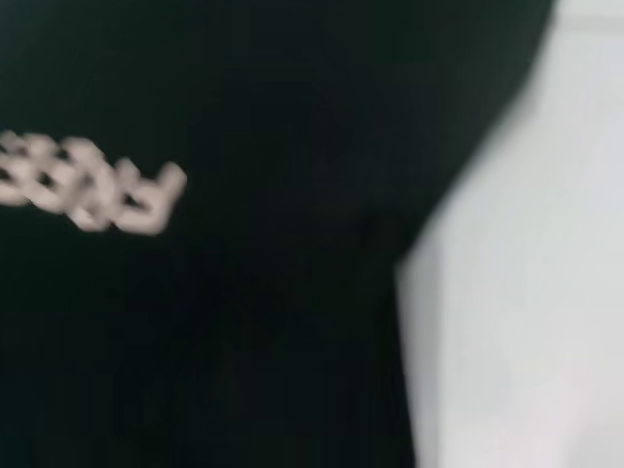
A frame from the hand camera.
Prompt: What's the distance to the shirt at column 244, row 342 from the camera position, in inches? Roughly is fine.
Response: ~12 inches.

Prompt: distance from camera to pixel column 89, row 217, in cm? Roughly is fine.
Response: ~38 centimeters.

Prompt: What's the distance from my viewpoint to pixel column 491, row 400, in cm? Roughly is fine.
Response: ~25 centimeters.

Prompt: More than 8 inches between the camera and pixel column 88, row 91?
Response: Yep.

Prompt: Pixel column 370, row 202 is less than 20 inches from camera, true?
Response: Yep.

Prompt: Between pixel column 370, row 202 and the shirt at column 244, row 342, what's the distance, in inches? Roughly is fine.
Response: ~4 inches.

